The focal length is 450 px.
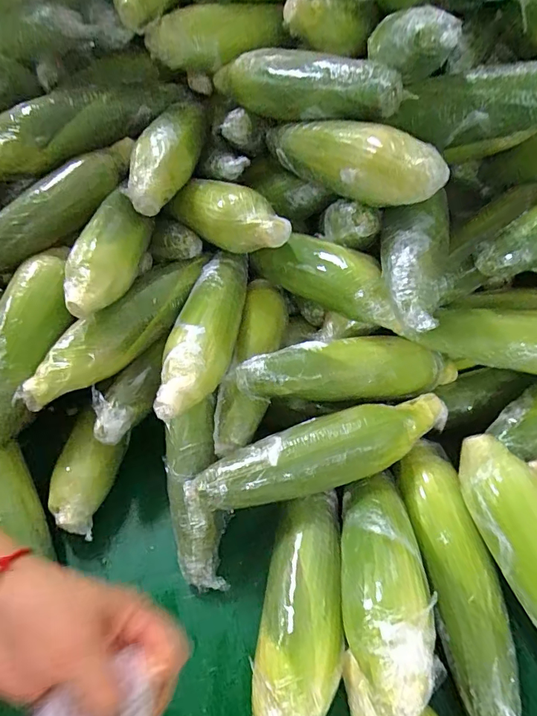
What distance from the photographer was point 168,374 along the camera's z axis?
382 millimetres

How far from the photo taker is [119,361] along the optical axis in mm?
461

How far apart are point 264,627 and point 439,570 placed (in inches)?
5.95

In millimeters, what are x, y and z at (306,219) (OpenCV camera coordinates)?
(44, -161, 520)

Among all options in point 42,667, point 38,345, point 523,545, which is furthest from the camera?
point 38,345

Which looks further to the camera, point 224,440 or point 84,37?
point 84,37

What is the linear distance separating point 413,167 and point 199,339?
22.2 cm

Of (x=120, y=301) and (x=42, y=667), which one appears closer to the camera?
(x=42, y=667)

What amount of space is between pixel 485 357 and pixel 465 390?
64 millimetres

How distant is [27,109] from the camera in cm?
48.4

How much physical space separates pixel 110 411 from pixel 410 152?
0.35m

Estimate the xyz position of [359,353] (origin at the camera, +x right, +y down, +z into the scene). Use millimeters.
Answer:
(87, -5, 429)

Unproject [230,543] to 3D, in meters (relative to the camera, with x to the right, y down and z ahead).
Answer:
(-0.037, 0.177, 0.429)

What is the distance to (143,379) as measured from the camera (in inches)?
18.76

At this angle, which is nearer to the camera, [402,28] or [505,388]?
[402,28]

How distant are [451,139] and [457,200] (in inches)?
4.66

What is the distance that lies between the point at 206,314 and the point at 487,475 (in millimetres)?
280

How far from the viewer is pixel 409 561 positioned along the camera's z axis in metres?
0.35

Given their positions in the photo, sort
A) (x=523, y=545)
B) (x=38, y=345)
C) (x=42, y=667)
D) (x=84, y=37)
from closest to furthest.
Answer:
(x=42, y=667) → (x=523, y=545) → (x=38, y=345) → (x=84, y=37)

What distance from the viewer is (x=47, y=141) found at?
0.48 meters

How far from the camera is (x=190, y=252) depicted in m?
0.49

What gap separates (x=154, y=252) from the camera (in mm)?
498

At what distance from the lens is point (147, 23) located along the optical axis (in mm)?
476
